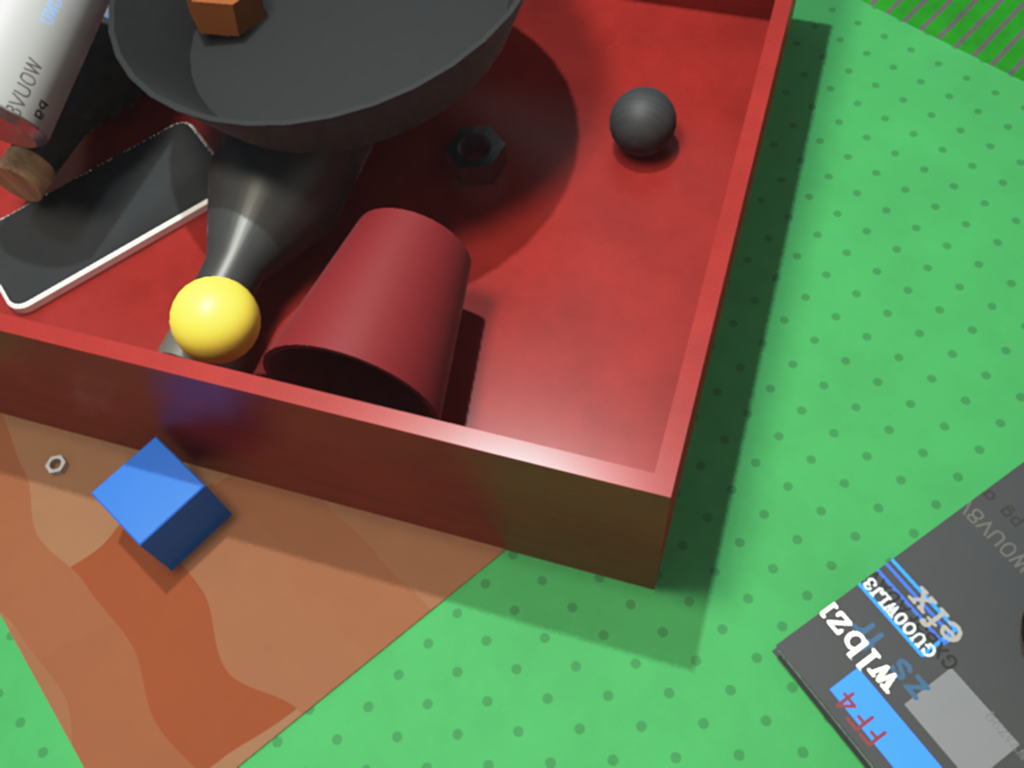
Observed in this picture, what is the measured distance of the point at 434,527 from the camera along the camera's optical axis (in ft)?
1.593

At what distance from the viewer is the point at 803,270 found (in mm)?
547

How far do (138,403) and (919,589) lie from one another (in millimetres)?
372

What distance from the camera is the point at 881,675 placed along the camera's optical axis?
0.429 meters

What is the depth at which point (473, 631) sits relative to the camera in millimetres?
465

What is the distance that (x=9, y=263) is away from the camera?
22.84 inches

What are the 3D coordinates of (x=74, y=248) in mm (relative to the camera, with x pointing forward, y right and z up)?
(582, -262, 81)

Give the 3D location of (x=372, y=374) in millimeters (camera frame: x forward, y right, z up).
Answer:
(523, -75, 5)

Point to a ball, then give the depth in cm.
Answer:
[642,121], 56.0 cm

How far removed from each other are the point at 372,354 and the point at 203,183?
0.232m

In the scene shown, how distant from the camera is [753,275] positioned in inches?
21.59

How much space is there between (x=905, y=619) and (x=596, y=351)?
0.202 metres

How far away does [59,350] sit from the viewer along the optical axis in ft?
1.386

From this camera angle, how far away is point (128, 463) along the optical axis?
1.560 ft

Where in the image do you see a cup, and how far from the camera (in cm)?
[380, 316], 44.9 cm

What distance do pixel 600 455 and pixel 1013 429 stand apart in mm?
209

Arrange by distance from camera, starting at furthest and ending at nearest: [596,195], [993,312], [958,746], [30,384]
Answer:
[596,195] > [993,312] > [30,384] > [958,746]

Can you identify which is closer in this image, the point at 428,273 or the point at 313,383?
the point at 428,273

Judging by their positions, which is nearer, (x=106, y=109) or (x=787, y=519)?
(x=787, y=519)
